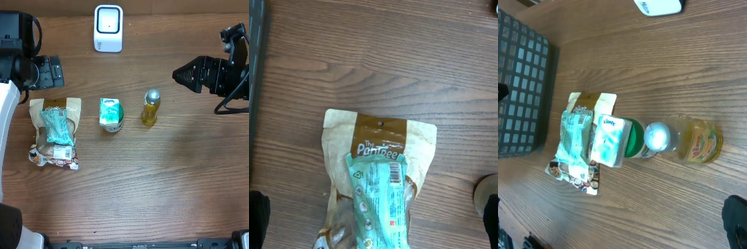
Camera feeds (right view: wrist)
(1) Along the direction of approach, how far does the bottle located at (694, 138) lie ahead of the tips? Tell me briefly.
Solution: 6.3 in along the approach axis.
(2) Tell me whether the bottle located at (694, 138) sits left of the fingers. Reply YES or NO.
Solution: NO.
